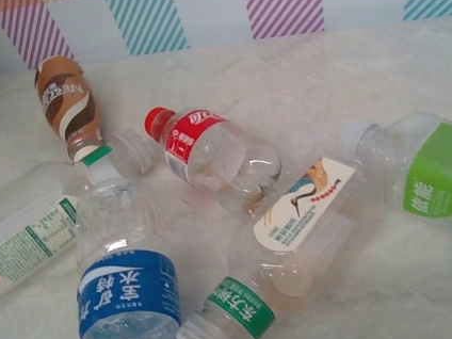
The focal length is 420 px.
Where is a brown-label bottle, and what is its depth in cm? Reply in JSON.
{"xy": [64, 92], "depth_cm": 42.4}
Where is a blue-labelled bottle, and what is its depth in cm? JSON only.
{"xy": [128, 296], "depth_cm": 24.6}
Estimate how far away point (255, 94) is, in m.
0.439
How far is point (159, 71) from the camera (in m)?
0.514
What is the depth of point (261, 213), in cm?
26.4
